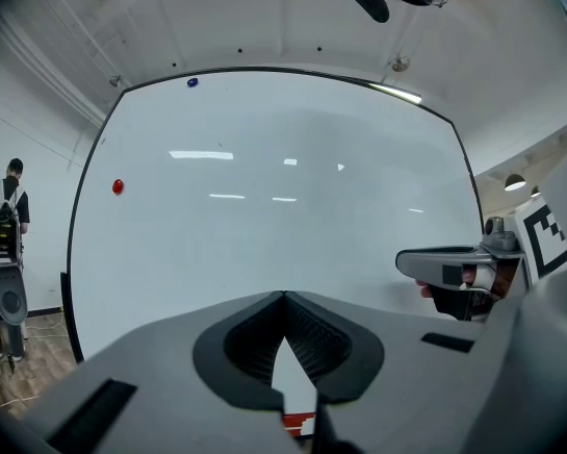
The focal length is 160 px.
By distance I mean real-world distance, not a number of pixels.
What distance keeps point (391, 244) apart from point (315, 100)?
0.345 metres

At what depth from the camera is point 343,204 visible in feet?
0.851

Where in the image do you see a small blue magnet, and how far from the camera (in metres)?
(192, 83), 0.268 metres

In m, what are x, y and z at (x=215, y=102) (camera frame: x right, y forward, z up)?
(-0.151, 0.267, 0.267)

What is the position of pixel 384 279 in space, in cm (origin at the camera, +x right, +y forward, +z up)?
(18.1, 24.9, -9.8)

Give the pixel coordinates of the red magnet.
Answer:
(117,187)

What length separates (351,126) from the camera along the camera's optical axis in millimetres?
282

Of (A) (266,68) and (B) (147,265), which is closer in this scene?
(B) (147,265)

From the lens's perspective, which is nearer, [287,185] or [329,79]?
[287,185]

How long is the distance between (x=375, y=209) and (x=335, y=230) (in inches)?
3.58

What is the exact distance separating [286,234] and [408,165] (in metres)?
0.322

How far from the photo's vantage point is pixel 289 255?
243mm

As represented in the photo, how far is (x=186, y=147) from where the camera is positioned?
9.89 inches

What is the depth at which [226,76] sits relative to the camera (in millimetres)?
279

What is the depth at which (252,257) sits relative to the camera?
23.9 centimetres

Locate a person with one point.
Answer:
(3, 250)

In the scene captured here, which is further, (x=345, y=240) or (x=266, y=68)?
(x=266, y=68)

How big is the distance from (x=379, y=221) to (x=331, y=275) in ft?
0.438

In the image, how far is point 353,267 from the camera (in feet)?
0.812

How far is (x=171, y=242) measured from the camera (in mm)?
232
